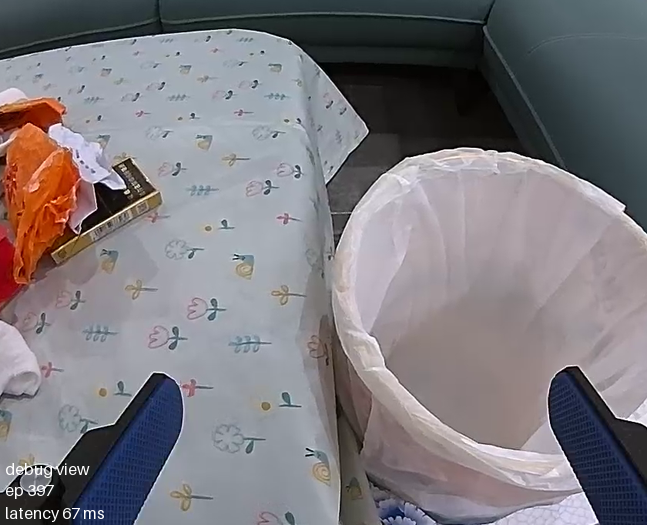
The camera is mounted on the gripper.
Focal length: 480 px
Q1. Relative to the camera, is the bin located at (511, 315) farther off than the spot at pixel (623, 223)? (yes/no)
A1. Yes

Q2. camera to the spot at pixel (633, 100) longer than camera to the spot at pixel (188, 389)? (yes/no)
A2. Yes

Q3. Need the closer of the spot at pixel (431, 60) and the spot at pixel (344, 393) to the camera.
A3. spot at pixel (344, 393)

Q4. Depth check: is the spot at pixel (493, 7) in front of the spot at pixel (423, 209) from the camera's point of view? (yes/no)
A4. No

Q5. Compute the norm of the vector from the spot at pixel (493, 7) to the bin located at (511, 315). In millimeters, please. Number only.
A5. 729

